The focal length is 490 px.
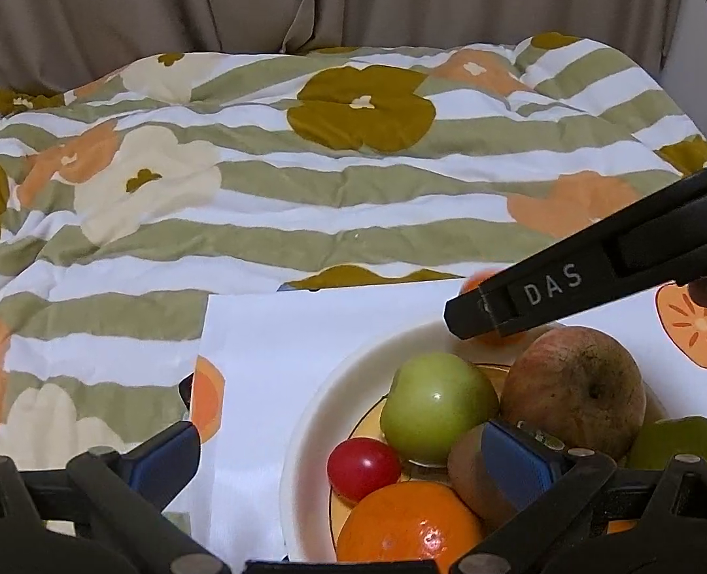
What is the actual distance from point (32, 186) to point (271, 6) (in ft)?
2.055

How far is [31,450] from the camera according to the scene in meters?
0.424

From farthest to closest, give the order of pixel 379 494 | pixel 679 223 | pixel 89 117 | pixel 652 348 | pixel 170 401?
pixel 89 117 > pixel 170 401 > pixel 652 348 > pixel 379 494 > pixel 679 223

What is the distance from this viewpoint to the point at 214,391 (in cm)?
26.5

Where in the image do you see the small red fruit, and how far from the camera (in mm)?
(363, 468), 201 mm

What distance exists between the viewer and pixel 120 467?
98 mm

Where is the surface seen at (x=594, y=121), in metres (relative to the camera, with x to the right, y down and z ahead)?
(0.431, -0.301, 0.764)

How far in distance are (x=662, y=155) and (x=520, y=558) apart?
994 millimetres

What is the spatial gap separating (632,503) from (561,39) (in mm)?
1174

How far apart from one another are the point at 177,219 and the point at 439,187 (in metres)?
0.380

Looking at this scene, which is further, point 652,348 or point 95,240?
point 95,240

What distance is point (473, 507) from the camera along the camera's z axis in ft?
0.533

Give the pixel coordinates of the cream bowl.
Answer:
[310, 425]

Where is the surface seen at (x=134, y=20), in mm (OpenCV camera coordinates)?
(-531, -667, 985)

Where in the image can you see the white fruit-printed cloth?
(271,334)

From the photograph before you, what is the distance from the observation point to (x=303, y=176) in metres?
0.720

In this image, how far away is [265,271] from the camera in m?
0.608

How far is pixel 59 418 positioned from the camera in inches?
17.96

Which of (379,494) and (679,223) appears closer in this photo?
(679,223)

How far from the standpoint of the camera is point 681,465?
0.273 ft
